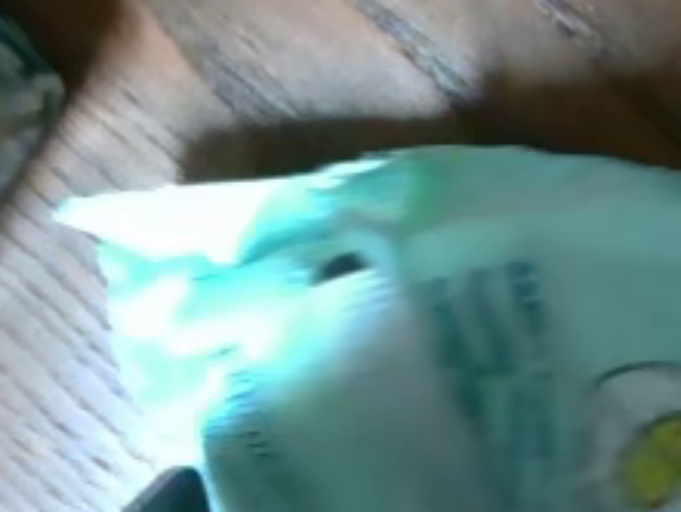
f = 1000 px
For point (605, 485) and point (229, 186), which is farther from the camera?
point (229, 186)
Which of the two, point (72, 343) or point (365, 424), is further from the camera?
point (72, 343)
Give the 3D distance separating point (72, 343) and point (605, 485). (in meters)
around 0.079m
